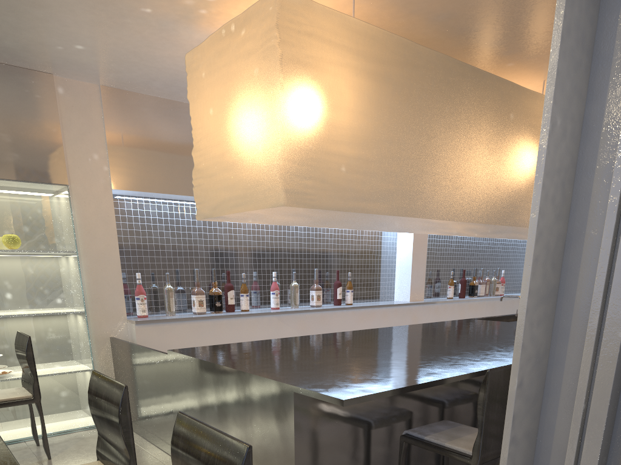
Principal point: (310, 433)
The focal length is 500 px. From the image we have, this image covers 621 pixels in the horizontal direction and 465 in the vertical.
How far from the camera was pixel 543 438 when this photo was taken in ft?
2.17

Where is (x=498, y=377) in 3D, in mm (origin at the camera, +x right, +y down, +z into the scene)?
(390, -115, 1033)

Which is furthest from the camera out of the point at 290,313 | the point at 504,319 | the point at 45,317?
the point at 504,319

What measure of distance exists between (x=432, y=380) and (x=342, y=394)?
9.6 inches

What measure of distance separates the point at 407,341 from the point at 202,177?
82 centimetres

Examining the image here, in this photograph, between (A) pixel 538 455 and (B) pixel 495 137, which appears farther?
(B) pixel 495 137

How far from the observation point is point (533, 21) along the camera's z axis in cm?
131

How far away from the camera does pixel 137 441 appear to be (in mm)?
1867

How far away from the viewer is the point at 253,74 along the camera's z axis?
1.15 metres

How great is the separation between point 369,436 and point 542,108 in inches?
53.1

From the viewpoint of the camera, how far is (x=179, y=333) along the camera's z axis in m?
2.07

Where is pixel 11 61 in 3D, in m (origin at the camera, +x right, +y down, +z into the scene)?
(-0.93, -1.15, 1.55)

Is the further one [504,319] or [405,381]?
[504,319]

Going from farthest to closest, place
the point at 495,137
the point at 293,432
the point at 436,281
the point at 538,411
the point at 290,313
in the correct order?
the point at 436,281 → the point at 290,313 → the point at 495,137 → the point at 293,432 → the point at 538,411

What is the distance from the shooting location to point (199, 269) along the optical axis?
2268mm

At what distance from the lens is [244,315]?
2225 mm

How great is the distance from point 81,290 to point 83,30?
0.79 meters

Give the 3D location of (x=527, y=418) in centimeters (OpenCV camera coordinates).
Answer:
(28, -2, 64)

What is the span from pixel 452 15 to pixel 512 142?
1.56 ft

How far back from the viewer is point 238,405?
50.1 inches

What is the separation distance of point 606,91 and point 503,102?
126 centimetres

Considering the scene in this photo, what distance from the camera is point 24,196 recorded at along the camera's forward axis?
1680mm

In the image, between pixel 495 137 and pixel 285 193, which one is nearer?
pixel 285 193
